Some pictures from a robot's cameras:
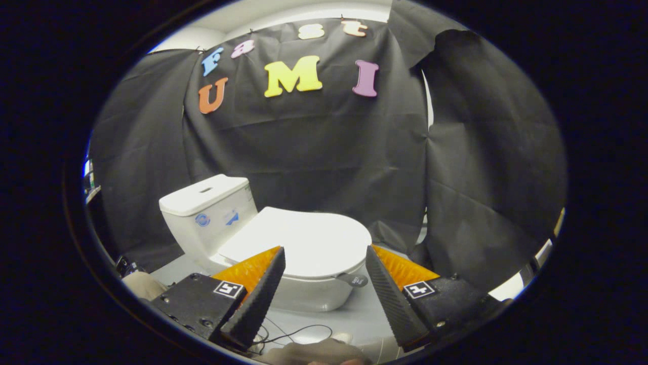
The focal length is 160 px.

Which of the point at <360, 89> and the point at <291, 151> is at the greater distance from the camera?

the point at <291, 151>

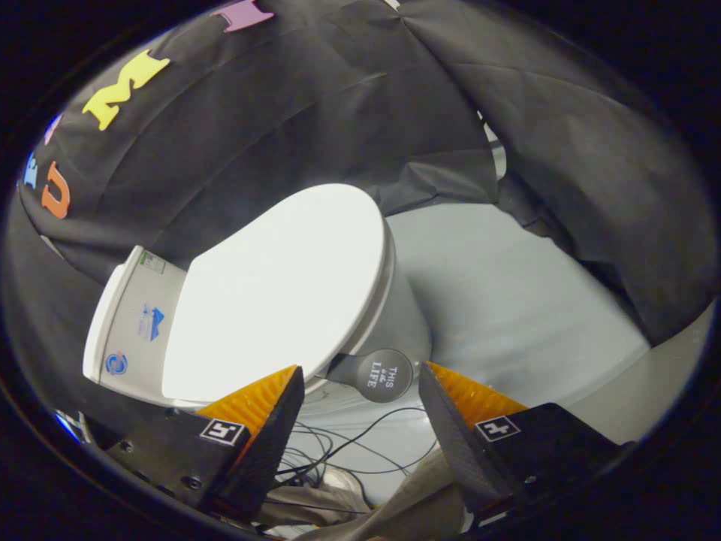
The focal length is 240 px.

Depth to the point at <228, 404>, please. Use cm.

8.7 cm

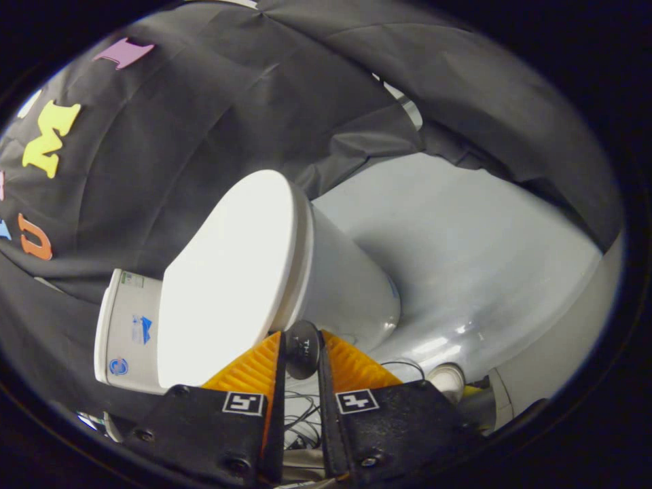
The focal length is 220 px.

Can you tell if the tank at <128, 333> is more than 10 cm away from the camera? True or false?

true

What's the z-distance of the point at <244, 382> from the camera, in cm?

7.6 cm

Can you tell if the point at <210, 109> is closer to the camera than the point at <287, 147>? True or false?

true

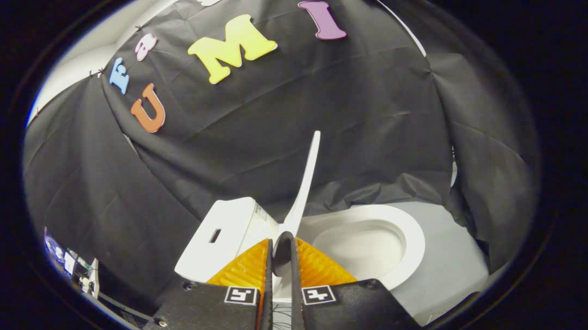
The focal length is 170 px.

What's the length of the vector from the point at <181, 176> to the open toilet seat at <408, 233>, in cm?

139.7 cm

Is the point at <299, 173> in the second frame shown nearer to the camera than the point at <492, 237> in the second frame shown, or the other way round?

the point at <492, 237> in the second frame shown

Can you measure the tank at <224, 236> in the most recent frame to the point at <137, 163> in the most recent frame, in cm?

105.5 cm

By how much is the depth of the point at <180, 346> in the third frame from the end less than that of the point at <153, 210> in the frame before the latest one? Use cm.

39.5 cm

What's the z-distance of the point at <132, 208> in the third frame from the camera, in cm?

64.1 cm

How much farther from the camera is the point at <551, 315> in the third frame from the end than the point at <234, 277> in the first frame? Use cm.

33.4 cm

